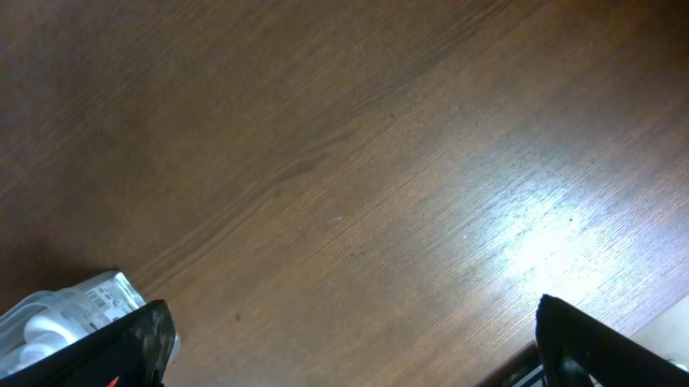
Prompt: How far does the spot at (142,143) lie from the point of view of this shot? Give it in centimeters.
Response: 35.4cm

Prompt: What's the z-distance of the spot at (593,311) from the camera? Give it in centimeters.
Response: 39.0cm

Prompt: Estimate how far from the lens the spot at (526,148) is. Give it in centimeters.
Response: 36.7cm

Prompt: What's the z-distance of the spot at (431,284) from the camera? Give it in centimeters.
Response: 38.0cm

